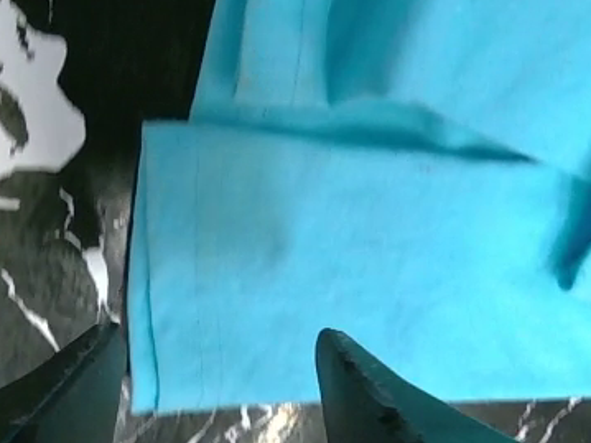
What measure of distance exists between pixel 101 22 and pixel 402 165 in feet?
0.261

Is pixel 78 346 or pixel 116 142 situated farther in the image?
pixel 116 142

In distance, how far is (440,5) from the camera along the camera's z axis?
13.2 centimetres

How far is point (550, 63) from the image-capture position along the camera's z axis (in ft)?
0.520

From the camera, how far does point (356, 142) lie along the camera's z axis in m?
0.162

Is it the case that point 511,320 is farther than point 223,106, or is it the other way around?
point 511,320

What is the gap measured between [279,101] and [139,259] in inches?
2.03

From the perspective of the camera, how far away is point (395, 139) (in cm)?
16.4

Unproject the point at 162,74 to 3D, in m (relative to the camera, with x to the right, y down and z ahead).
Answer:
(-0.030, -0.033, 0.143)

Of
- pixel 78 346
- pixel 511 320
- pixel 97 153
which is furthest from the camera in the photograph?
pixel 511 320

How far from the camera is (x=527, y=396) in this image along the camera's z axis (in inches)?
9.08

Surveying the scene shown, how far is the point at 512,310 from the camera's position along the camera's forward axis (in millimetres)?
206

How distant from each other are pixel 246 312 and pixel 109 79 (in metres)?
0.071

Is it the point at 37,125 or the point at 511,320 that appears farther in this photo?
the point at 511,320

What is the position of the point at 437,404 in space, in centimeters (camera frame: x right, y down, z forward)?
(2.2, 2.9, 10.1)

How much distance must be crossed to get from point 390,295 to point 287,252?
0.123 feet

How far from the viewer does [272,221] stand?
0.537ft

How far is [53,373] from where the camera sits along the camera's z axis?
0.351 ft

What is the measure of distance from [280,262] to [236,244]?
0.046ft

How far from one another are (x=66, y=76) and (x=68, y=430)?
0.079 meters

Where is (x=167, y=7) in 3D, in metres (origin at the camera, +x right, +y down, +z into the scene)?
(-0.027, -0.045, 0.137)

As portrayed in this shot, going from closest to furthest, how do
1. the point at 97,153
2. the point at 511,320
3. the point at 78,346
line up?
1. the point at 78,346
2. the point at 97,153
3. the point at 511,320

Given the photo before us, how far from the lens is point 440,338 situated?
0.667ft
